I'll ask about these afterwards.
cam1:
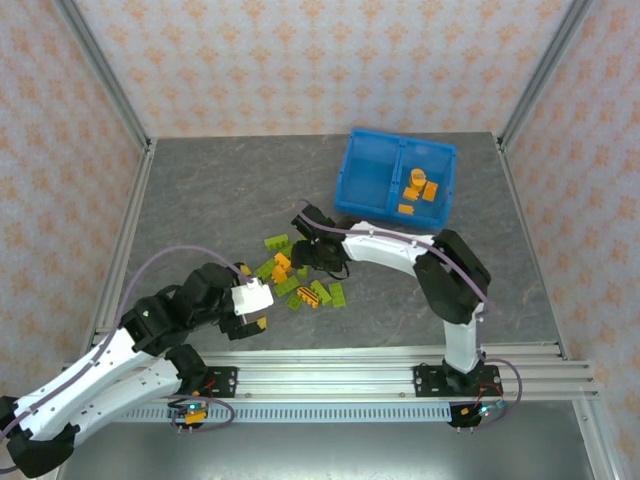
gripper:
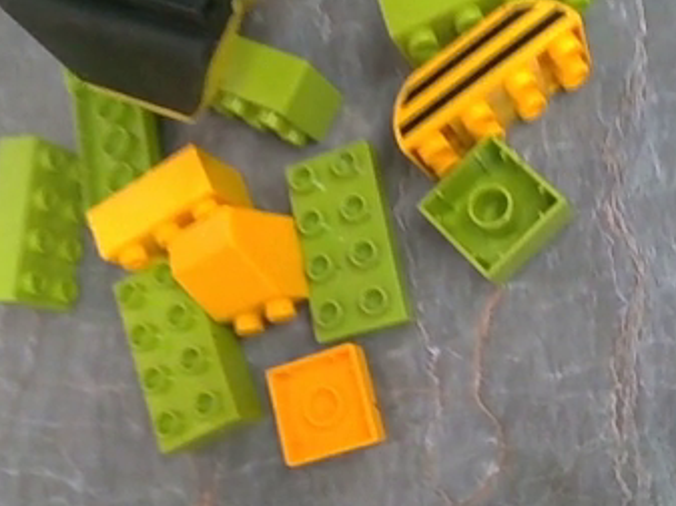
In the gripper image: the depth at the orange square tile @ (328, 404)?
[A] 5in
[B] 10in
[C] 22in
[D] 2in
[B]
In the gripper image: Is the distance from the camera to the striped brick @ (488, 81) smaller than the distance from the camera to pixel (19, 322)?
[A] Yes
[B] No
[A]
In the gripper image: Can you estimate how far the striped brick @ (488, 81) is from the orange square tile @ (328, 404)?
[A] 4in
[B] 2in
[A]
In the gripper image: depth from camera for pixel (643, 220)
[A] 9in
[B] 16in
[A]
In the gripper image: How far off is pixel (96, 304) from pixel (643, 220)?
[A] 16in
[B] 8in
[B]
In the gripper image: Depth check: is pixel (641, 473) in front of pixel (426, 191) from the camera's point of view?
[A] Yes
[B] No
[A]
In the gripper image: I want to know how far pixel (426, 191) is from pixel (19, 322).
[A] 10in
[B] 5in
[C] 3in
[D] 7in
[D]
